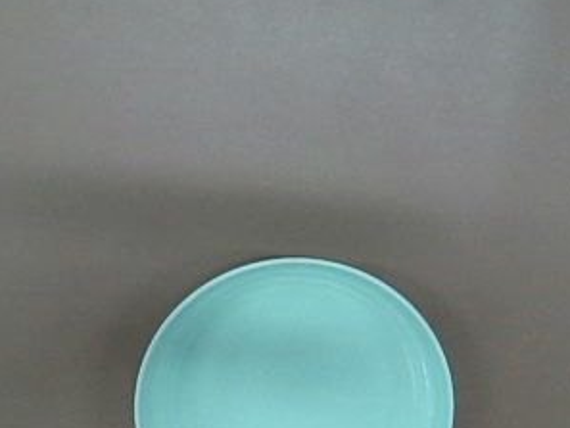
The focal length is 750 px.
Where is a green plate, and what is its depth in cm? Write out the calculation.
Pixel: (294, 402)
Endpoints: (135, 406), (451, 406)
Apparent size = 451 - 135 = 316 px
Real size ≈ 19.6 cm
Distance = focal length × real size / apparent size = 750 × 19.6 / 316 = 46.5 cm
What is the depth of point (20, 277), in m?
0.468
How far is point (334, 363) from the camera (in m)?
0.477
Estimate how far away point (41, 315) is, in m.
0.473
